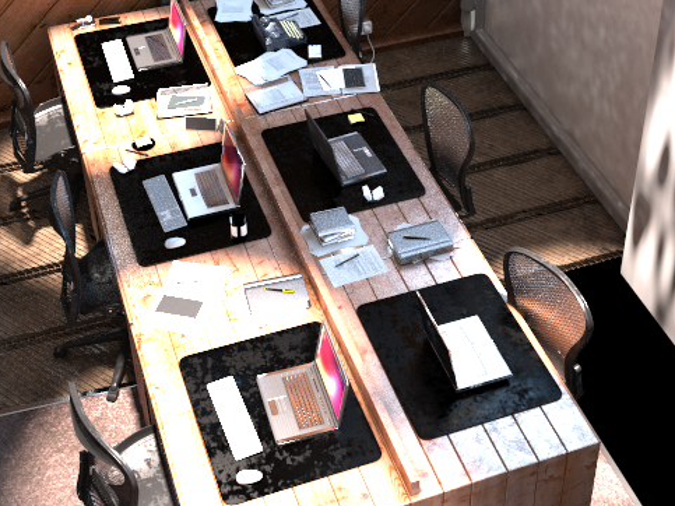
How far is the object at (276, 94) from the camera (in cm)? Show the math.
Edge pixels: (251, 104), (298, 87)
Physical size: about 29.4 cm
Apparent size = sqrt((298 - 251)^2 + (104 - 87)^2) = 50 px
Focal length: about 1240 px
Distance from the camera = focal length * physical size / apparent size = 1240 * 29.4 / 50 = 729.1 cm
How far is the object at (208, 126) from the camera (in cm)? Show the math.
Edge pixels: (185, 122), (226, 127)
Physical size: about 23.6 cm
Apparent size = sqrt((226 - 185)^2 + (127 - 122)^2) = 41 px
Distance from the camera = focal length * physical size / apparent size = 1240 * 23.6 / 41 = 713.8 cm
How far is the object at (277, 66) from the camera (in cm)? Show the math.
Edge pixels: (248, 78), (298, 55)
Physical size: about 33.5 cm
Apparent size = sqrt((298 - 248)^2 + (78 - 55)^2) = 55 px
Distance from the camera = focal length * physical size / apparent size = 1240 * 33.5 / 55 = 755.3 cm
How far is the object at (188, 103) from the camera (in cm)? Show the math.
Edge pixels: (156, 103), (211, 98)
Physical size: about 32.3 cm
Apparent size = sqrt((211 - 156)^2 + (103 - 98)^2) = 55 px
Distance from the camera = focal length * physical size / apparent size = 1240 * 32.3 / 55 = 728.2 cm
